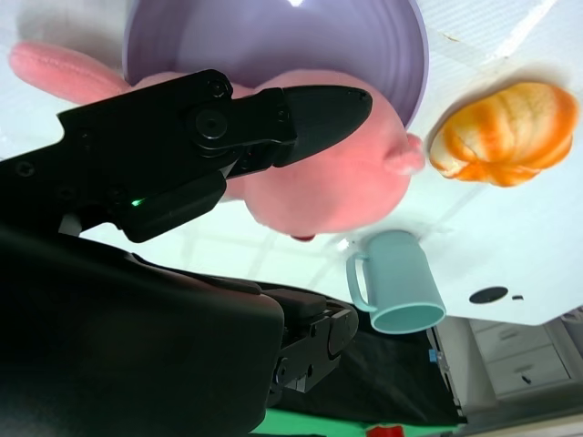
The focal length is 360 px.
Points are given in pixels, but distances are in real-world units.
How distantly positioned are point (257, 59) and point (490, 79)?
17.3 centimetres

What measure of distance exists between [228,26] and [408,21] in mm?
111

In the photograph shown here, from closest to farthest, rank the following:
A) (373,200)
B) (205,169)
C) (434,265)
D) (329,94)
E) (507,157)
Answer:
1. (205,169)
2. (329,94)
3. (373,200)
4. (507,157)
5. (434,265)

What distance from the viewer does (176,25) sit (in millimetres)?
220

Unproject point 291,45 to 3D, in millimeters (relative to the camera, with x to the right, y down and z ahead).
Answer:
(-2, -116, 237)

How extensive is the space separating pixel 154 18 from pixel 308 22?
0.309ft

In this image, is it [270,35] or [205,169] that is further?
[270,35]

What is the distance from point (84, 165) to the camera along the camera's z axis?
0.07 m

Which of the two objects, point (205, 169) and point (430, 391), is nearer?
point (205, 169)

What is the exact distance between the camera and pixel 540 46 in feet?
0.82

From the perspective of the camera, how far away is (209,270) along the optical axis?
1.573 ft

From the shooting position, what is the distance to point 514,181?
305mm

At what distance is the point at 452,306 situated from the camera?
1.888ft

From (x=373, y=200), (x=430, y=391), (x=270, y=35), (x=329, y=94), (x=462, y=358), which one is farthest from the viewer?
(x=462, y=358)

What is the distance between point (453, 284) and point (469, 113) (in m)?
0.32

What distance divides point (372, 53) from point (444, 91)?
2.80 inches

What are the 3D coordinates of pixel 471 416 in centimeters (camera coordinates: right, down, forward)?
(84.8, 93.5, 169.8)

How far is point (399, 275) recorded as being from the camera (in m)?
0.37

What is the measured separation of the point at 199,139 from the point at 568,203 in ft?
1.43

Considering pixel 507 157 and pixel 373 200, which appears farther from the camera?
pixel 507 157

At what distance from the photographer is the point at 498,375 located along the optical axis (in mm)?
1648

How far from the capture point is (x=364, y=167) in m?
0.19

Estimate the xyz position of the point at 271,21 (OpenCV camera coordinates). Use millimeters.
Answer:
(-14, -126, 225)
